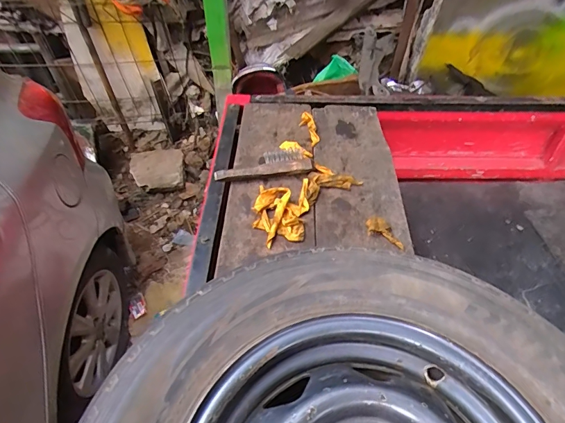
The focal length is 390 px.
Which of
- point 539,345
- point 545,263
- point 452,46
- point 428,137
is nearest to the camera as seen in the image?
point 539,345

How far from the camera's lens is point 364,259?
484 mm

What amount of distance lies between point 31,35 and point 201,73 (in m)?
0.720

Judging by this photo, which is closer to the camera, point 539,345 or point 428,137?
point 539,345

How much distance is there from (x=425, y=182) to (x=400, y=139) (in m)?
0.165

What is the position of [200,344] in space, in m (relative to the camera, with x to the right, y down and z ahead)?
(-0.086, 0.140, 0.412)

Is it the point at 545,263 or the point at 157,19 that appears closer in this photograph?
the point at 545,263

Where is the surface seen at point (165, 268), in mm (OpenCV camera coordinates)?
(-512, 248, 1725)

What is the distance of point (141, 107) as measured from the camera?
1955mm

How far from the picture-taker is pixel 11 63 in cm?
173.9

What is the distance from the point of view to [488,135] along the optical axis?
3.943 feet

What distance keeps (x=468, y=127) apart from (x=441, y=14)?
1.926 feet

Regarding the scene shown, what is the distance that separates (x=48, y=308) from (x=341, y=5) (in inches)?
58.95

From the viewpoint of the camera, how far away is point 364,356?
0.449 m

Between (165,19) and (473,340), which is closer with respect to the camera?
(473,340)

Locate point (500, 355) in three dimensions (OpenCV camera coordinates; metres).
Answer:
(0.227, 0.149, 0.409)

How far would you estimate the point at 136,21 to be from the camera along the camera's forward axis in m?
1.589

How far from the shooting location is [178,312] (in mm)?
437

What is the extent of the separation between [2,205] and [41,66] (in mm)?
1249

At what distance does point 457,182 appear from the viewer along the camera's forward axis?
1.278 meters

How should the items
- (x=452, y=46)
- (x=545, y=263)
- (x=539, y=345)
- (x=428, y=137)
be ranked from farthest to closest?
(x=452, y=46) > (x=428, y=137) > (x=545, y=263) > (x=539, y=345)

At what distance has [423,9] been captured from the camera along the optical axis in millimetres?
1578

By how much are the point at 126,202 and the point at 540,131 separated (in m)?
1.719
